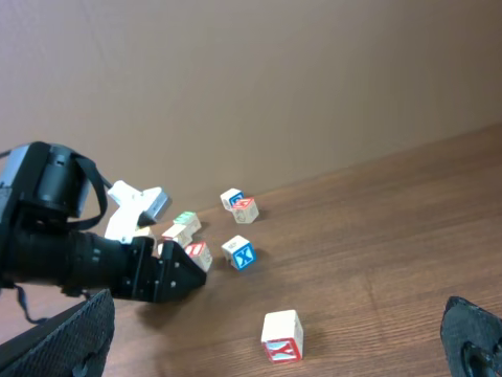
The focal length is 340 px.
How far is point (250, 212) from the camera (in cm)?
54.7
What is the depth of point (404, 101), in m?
0.591
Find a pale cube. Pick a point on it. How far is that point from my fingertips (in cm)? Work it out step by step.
Where the fingertips would meet: at (277, 312), depth ≈ 9.5 cm
Pale cube: at (282, 338), depth ≈ 28.3 cm
Ahead = object depth − fingertip depth = 28.3 − 9.5 = 18.8 cm
Right of the fingertips ≈ 0.4 cm
Down from the fingertips ≈ 9.1 cm
Total distance = √(ahead² + right² + down²) = √(18.8² + 0.4² + 9.1²) = 20.9 cm
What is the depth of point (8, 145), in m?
0.589
